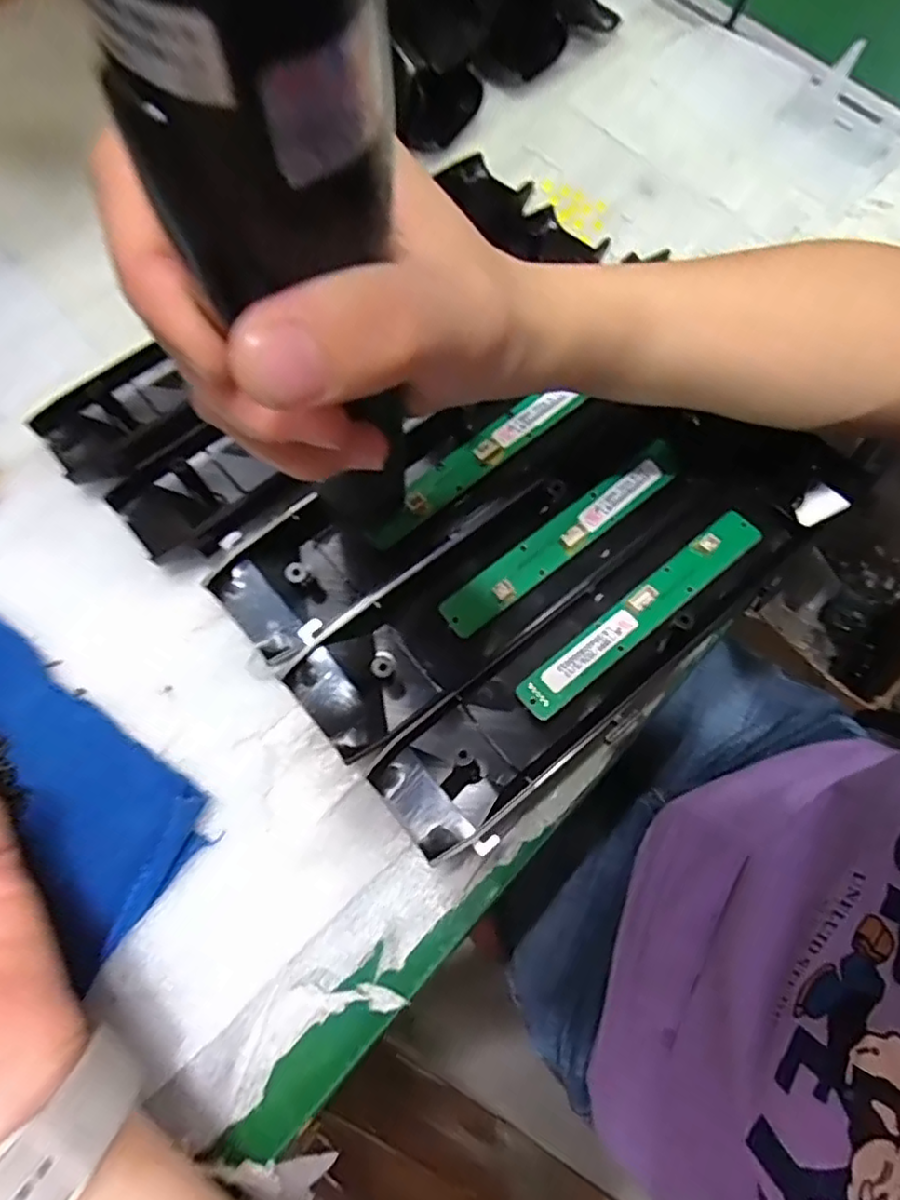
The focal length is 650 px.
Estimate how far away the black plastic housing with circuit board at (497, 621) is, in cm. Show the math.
Edges: (308, 714), (656, 419)
True size ≈ 20.7 cm
Apparent size = sqrt((656 - 308)^2 + (714 - 419)^2) = 456 px
Depth = focal length * true size / apparent size = 650 * 20.7 / 456 = 29.5 cm
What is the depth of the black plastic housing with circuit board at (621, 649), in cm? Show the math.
Edges: (405, 831), (813, 445)
True size ≈ 25.7 cm
Apparent size = sqrt((813 - 405)^2 + (831 - 445)^2) = 562 px
Depth = focal length * true size / apparent size = 650 * 25.7 / 562 = 29.7 cm
